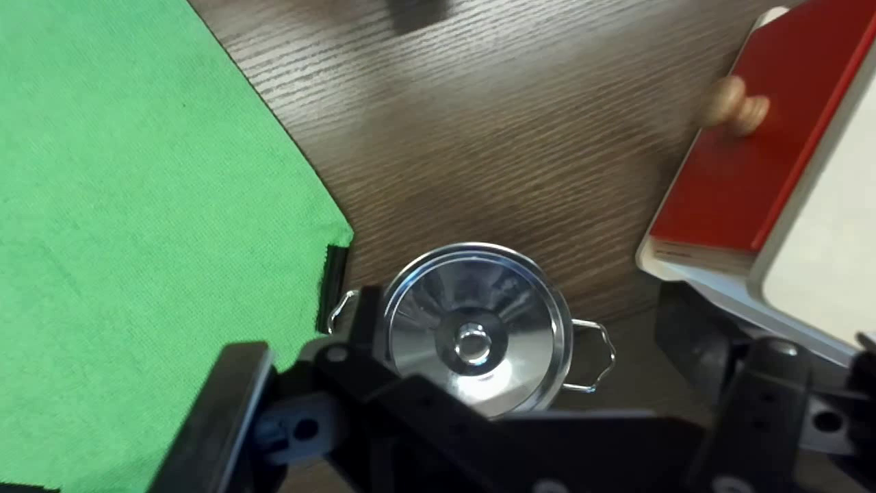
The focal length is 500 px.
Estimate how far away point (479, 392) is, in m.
0.264
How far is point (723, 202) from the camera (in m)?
0.209
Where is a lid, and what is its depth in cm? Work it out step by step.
Position in the image: (493, 294)
Edges: (392, 281), (569, 366)
Size in the image = sqrt((569 - 392)^2 + (366 - 281)^2) = 196 px
True size ≈ 10.2 cm
Depth = focal length * true size / size in the image = 500 * 10.2 / 196 = 26.0 cm
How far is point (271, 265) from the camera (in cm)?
28.3
